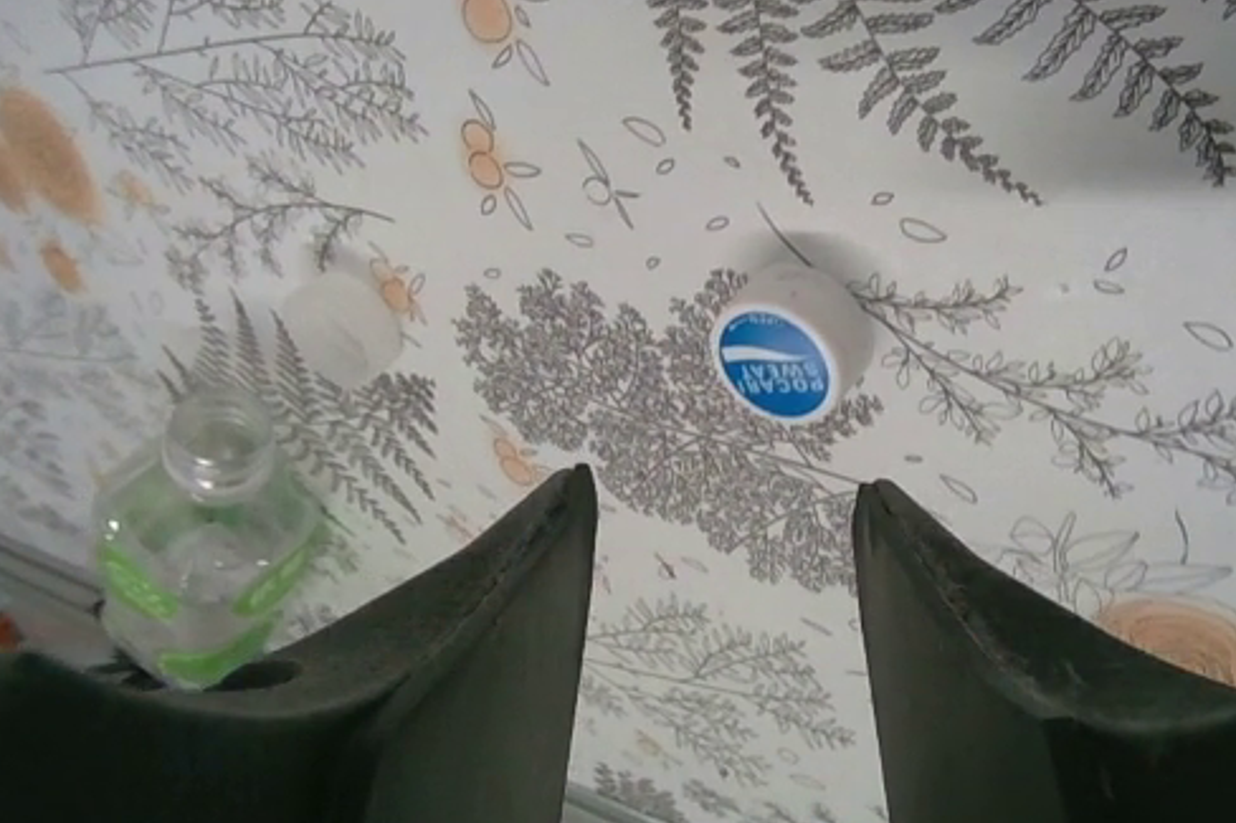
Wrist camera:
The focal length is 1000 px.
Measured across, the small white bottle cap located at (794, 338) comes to 0.028 meters.
